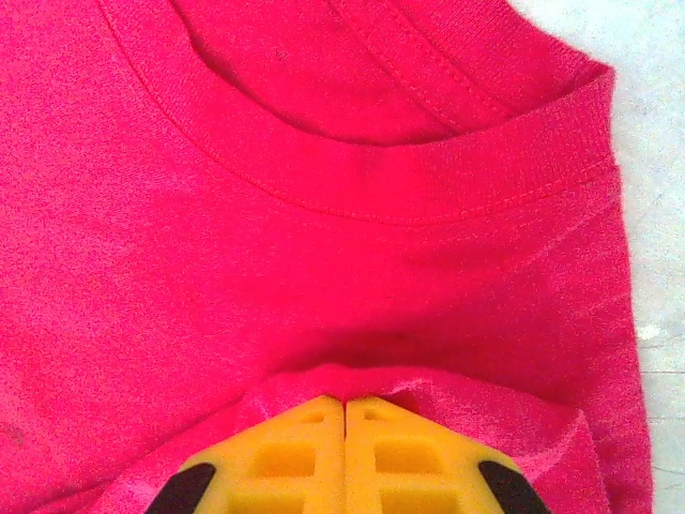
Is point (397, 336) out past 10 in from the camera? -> No
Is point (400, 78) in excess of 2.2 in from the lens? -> Yes
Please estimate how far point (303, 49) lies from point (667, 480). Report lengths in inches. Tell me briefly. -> The actual distance between point (303, 49) and point (667, 480) is close to 6.2 in.
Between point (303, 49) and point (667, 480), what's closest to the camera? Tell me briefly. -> Of point (667, 480) and point (303, 49), the one nearer the lens is point (303, 49).
